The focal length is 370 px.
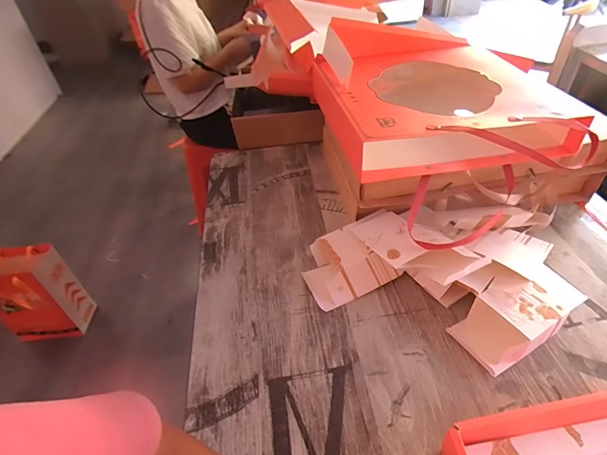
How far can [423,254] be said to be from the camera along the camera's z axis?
0.515 m

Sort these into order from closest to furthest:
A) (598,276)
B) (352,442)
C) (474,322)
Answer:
(352,442) → (474,322) → (598,276)

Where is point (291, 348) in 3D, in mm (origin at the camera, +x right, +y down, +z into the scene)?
(-15, 171, 526)

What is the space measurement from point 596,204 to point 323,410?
27.19 inches

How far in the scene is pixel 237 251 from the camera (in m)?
0.679

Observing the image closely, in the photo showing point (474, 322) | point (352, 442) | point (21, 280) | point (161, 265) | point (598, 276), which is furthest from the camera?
point (161, 265)

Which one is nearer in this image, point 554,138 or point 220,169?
point 554,138

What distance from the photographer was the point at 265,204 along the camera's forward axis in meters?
0.780

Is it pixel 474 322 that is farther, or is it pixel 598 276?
pixel 598 276

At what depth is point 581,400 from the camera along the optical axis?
381mm

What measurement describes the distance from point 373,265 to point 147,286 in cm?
132.4

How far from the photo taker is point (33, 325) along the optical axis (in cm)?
140.0

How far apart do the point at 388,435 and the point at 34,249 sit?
1.354 metres

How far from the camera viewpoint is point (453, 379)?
472 millimetres

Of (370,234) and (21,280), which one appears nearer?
(370,234)

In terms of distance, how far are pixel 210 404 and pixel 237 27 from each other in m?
1.556

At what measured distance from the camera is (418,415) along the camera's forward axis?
444 millimetres

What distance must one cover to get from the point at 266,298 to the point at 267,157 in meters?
0.433

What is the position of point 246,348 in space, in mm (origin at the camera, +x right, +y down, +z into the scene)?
(-80, 172, 532)

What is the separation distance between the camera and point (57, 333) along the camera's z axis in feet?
4.725

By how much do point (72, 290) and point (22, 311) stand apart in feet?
0.510

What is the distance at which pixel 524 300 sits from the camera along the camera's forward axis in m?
0.490

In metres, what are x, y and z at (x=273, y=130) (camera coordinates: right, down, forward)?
(-0.082, -0.274, 1.049)
